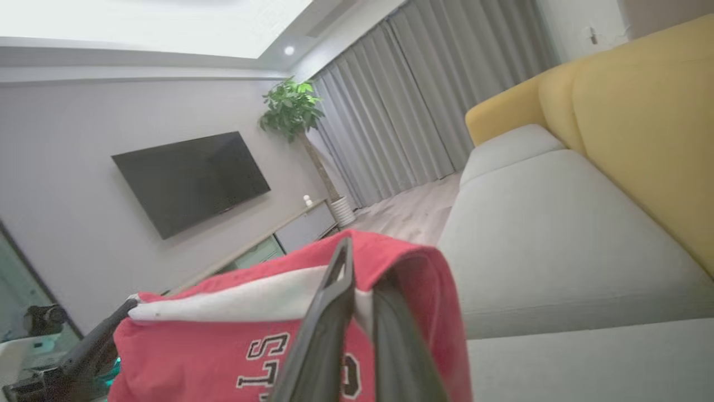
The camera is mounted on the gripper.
Query: the dark television broader than 1 ft
(yes/no)
Result: yes
Query: How far is the ceiling spotlight located from the leafy potted plant? Roughly is fine.
Result: 3 ft
Query: Of the dark television and the ceiling spotlight, which has the smaller depth?
Result: the dark television
